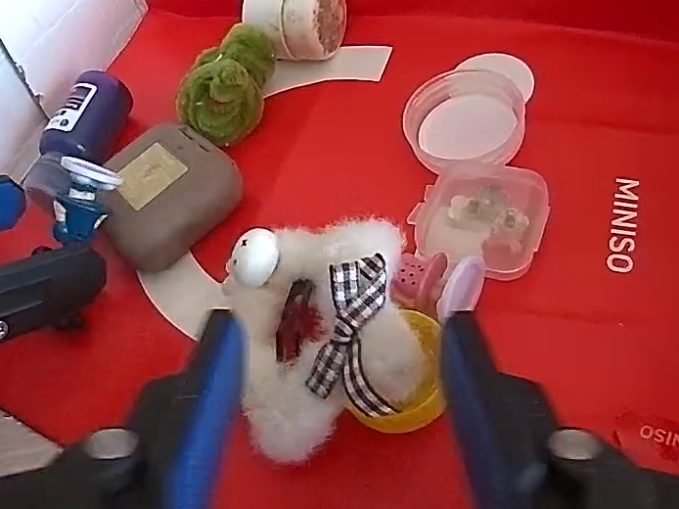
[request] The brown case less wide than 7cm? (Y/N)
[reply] Y
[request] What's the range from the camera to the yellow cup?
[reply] 13.2cm
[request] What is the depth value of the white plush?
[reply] 13.1cm
